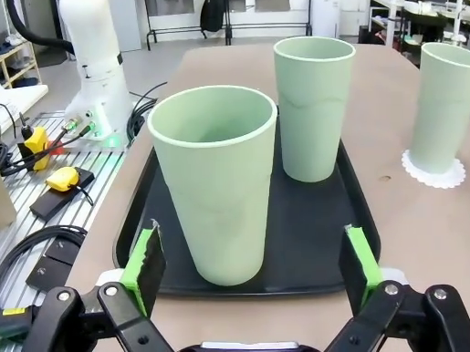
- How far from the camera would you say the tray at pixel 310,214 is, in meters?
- about 0.346 m
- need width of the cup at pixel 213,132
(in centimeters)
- about 7.2 cm
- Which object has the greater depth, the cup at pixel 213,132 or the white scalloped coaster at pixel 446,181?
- the white scalloped coaster
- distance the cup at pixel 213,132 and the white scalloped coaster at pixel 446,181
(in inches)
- about 12.5 in
